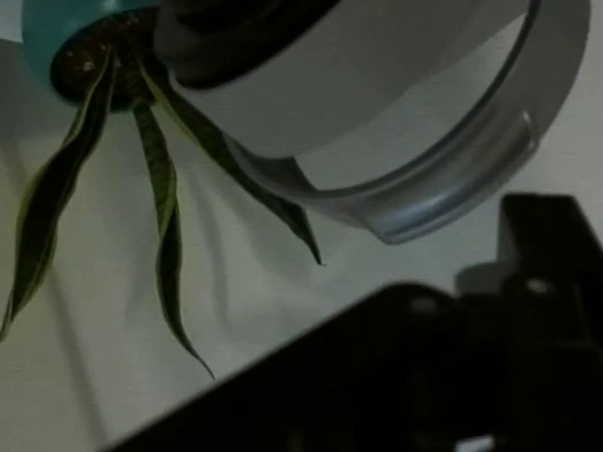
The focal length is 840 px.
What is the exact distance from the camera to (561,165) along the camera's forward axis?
750 millimetres

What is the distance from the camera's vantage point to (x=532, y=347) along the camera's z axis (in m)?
0.103

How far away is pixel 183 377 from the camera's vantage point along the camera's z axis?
107.2 cm

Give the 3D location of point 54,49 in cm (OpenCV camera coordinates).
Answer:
(-18.1, -13.1, 63.6)

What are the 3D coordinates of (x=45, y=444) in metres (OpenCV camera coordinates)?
(-0.319, 0.273, 1.134)

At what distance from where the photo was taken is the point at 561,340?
0.106 m

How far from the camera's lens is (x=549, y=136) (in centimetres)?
75.8

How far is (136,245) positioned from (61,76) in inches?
20.11

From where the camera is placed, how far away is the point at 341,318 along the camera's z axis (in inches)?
4.68

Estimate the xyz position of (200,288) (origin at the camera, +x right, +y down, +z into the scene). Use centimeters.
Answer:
(-12.0, 7.5, 105.7)

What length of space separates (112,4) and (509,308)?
1.861 feet

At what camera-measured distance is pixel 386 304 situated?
12.1cm

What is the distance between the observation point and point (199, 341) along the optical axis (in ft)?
3.457

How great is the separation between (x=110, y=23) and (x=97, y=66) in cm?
4.3

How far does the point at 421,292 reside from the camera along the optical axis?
121mm

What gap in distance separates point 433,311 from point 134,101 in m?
0.591

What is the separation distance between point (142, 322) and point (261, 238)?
23.4 cm

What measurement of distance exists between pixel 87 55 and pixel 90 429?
66.8cm
